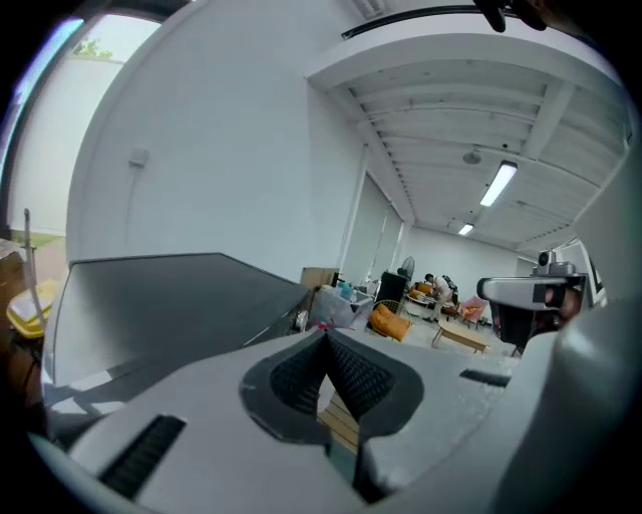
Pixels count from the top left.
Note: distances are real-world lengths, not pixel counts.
Between the spot at (291, 253) and the spot at (284, 222), the distance is 0.9 ft.
In camera coordinates, the spot at (371, 254) has a depth of 11.1 ft.
The direct distance between the spot at (286, 248) and the spot at (371, 254) works out to 8.3 ft.
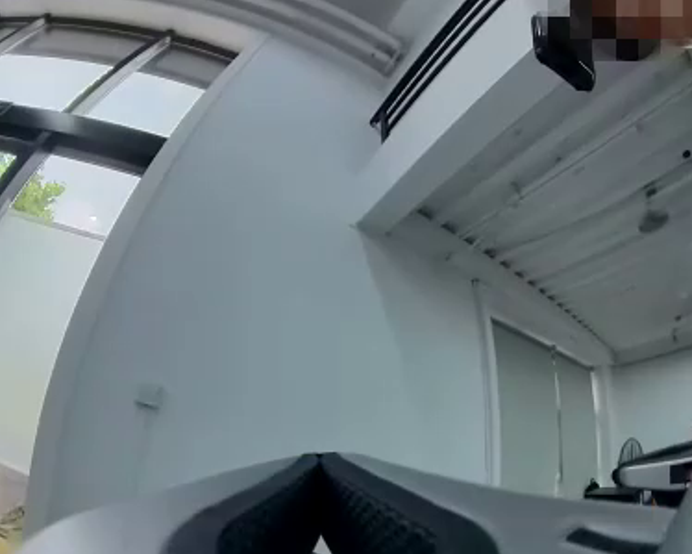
Between the spot at (378, 219) and the spot at (491, 93), the distance is 2.9 ft.
In camera coordinates, the spot at (506, 252) has a depth of 7.3 ft.
The direct distance between the spot at (506, 252) and the spot at (337, 241) works out to 5.0 ft.
